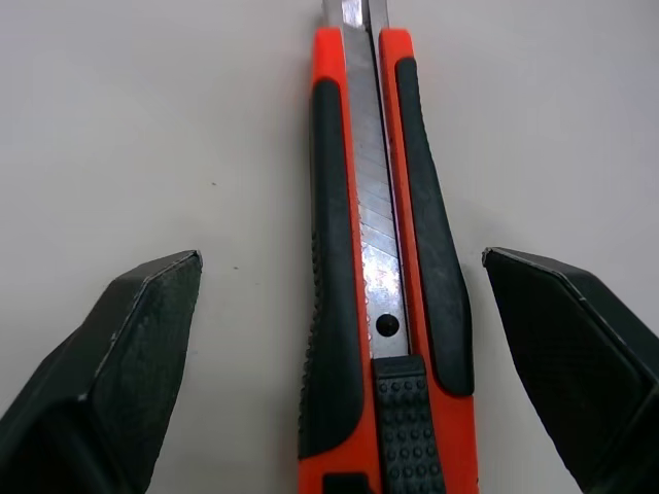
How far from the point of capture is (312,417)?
3.05 inches

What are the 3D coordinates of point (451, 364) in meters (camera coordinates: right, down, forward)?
(0.024, 0.024, 0.081)

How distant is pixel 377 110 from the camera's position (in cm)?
10.8

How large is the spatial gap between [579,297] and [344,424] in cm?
4.7

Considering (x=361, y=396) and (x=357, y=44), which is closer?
(x=361, y=396)

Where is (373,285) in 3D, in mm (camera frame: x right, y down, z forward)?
(9, 9, 89)

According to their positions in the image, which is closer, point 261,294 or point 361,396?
point 361,396

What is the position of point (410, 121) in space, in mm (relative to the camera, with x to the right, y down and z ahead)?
(20, -31, 102)

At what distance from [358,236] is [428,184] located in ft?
0.07

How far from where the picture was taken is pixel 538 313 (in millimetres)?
77

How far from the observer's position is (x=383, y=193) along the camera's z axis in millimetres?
98

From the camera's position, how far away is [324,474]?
7.4 cm

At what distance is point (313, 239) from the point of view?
0.310 ft

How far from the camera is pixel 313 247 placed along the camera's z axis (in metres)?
0.09

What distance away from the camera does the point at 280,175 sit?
4.63 inches

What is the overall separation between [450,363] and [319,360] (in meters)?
0.03

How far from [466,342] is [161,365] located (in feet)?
0.20

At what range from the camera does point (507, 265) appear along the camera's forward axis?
0.287 feet

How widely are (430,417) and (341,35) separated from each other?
0.10 metres

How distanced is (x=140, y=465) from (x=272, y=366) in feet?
0.13

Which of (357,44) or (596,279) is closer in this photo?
(596,279)
